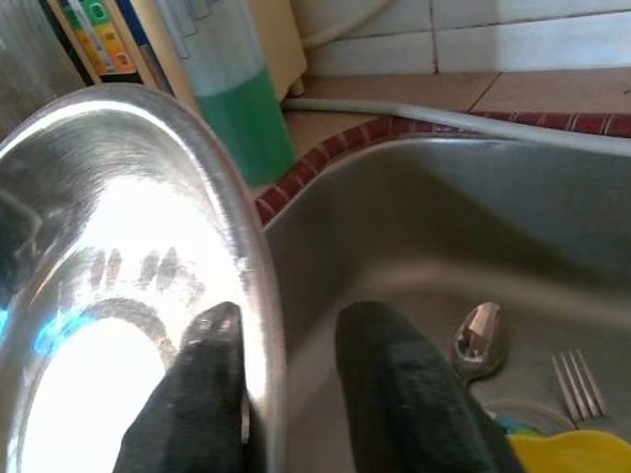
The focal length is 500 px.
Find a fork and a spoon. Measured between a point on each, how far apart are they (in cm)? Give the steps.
Fork: at (582, 387), depth ≈ 34.3 cm
Spoon: at (479, 337), depth ≈ 38.8 cm
Offset in the image plane ≈ 5.9 cm
Depth offset = 38.8 - 34.3 = 4.5 cm
Distance = sqrt(offset in the image plane^2 + depth offset^2) = sqrt(5.9^2 + 4.5^2) = 7.4 cm
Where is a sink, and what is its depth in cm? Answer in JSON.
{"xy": [440, 264], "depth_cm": 43.2}
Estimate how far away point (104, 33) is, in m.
0.394
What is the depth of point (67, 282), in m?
0.182
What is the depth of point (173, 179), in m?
0.143
